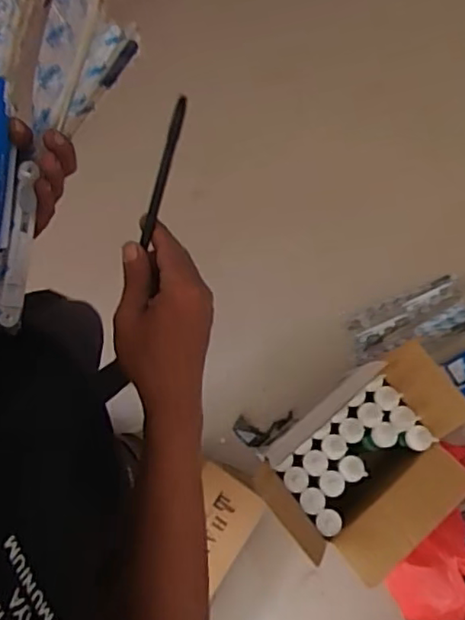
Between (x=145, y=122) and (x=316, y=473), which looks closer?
(x=316, y=473)

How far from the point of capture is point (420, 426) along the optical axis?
1244 mm

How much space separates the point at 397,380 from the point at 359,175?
66.2cm

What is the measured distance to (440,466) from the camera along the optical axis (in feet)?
3.97

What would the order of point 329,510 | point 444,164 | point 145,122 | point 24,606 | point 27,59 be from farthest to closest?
point 145,122, point 444,164, point 329,510, point 27,59, point 24,606

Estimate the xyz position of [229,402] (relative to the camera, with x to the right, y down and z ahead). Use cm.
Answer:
(-1.0, 22.2, 146.2)

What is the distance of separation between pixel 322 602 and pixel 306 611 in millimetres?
41

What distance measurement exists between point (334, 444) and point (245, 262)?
24.30 inches

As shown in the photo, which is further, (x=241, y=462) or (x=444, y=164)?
(x=444, y=164)

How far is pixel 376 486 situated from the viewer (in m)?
1.22

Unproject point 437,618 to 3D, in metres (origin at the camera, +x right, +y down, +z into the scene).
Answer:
(0.415, 0.625, 1.273)

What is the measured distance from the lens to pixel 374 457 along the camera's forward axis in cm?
126.8

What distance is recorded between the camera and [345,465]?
1.22m

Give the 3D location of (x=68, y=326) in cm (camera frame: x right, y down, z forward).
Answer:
(-24.1, 2.4, 86.0)

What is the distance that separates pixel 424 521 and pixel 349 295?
0.61 metres

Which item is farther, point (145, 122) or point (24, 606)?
point (145, 122)

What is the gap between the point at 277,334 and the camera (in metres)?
1.54

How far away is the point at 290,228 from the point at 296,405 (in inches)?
19.95

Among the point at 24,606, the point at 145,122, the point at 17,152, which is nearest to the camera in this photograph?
the point at 24,606

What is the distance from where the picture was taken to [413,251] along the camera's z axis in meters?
1.57

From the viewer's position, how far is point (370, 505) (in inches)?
47.01

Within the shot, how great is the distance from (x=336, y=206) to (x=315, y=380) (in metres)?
0.50

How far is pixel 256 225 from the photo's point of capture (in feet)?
5.52
